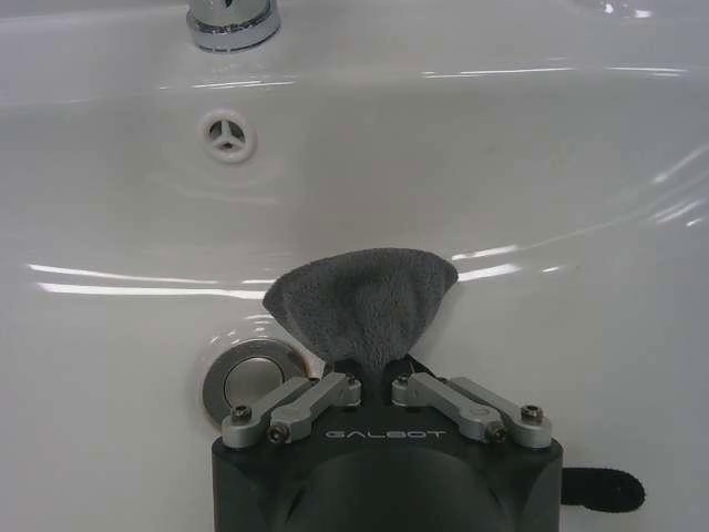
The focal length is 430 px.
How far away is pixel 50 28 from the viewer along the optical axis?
0.269 meters

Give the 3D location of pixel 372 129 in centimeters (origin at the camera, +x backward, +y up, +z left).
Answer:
(-22.3, 7.3, -1.2)

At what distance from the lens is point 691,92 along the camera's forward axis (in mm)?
194

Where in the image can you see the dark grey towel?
(360, 305)

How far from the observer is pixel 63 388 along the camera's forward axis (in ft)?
0.794

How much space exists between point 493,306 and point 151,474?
0.669ft

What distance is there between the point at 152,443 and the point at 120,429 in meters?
0.021

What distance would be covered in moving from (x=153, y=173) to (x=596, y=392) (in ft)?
0.880

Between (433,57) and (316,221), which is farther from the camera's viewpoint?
(316,221)

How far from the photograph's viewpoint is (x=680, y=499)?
0.656 ft

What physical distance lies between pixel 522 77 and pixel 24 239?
0.291 meters

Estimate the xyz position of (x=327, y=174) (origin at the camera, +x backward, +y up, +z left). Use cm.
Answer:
(-23.9, 5.2, 1.2)

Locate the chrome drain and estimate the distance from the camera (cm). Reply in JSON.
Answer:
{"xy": [253, 380], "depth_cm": 25.3}

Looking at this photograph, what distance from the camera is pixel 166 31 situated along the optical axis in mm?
256

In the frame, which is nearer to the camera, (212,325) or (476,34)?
(476,34)

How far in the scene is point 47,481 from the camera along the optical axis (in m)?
0.222

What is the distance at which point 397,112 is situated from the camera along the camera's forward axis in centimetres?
21.8

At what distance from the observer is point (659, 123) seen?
0.198m
